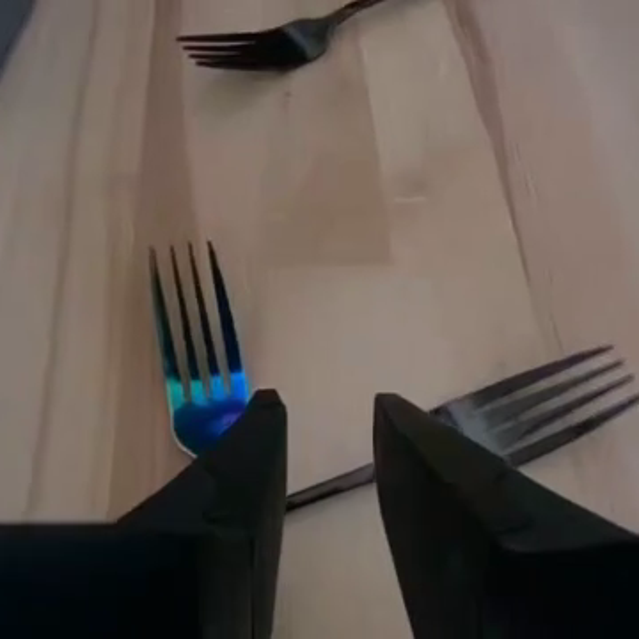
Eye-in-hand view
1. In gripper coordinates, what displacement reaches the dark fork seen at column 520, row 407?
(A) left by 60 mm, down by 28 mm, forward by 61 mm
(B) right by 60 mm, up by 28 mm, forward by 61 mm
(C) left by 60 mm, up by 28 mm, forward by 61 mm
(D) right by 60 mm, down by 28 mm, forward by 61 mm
D
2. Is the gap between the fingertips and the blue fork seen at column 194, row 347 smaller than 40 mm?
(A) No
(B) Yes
A
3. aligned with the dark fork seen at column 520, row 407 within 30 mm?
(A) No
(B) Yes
A
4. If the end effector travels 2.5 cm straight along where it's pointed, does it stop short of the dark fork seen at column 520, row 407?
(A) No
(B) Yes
B
